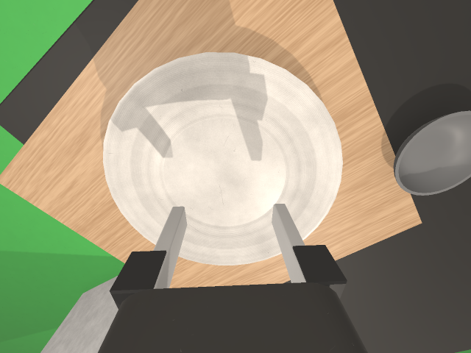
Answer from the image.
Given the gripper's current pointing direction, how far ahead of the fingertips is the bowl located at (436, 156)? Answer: approximately 4cm
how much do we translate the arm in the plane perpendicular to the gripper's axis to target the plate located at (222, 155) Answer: 1cm left, 4cm up
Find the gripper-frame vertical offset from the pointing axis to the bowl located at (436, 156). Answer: 4cm up
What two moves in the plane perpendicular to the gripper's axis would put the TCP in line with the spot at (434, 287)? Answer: 32cm right, 19cm down
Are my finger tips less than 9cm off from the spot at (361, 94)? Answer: nope
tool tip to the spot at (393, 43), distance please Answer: approximately 19cm
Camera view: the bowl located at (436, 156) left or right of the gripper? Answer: right
